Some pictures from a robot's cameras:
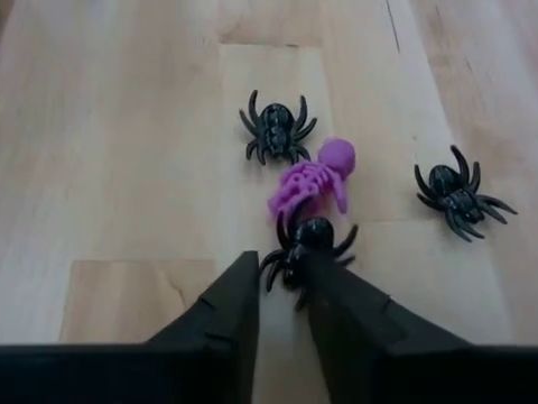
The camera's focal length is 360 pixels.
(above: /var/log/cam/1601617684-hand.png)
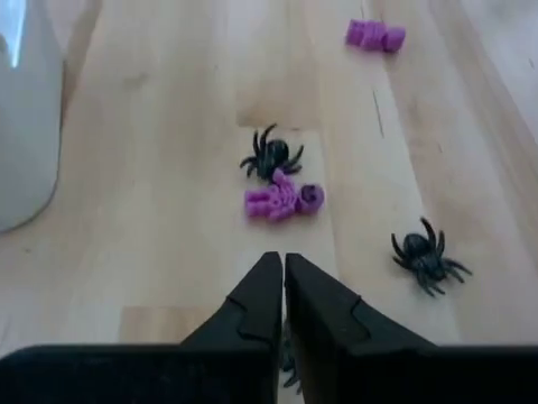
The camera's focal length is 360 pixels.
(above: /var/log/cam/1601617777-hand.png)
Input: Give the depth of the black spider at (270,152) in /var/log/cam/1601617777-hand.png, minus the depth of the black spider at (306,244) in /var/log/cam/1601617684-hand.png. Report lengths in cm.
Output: 6.9 cm
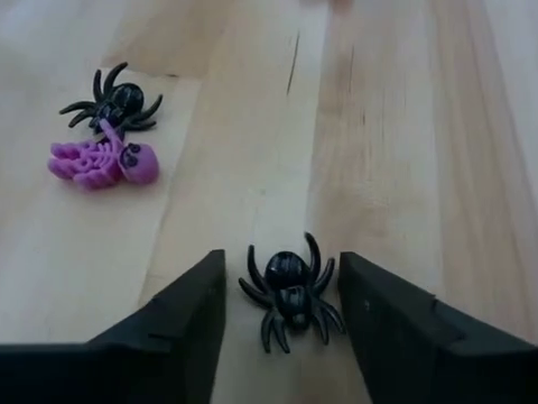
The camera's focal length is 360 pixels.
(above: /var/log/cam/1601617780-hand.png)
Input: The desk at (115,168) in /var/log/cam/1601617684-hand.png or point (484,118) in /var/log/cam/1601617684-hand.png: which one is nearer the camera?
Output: the desk at (115,168) in /var/log/cam/1601617684-hand.png
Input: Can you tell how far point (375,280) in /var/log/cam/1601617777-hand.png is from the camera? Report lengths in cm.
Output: about 15.3 cm
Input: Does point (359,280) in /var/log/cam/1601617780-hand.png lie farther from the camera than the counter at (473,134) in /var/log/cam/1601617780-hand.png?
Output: no
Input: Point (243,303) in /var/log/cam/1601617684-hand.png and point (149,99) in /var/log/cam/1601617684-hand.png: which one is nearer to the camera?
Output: point (243,303) in /var/log/cam/1601617684-hand.png
